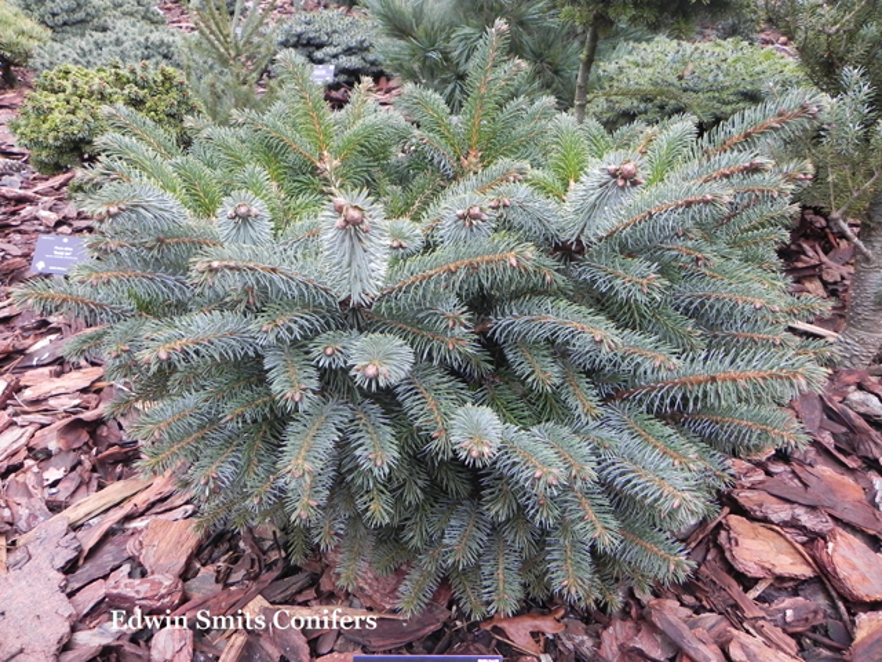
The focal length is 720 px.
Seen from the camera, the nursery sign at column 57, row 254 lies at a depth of 0.98 m.
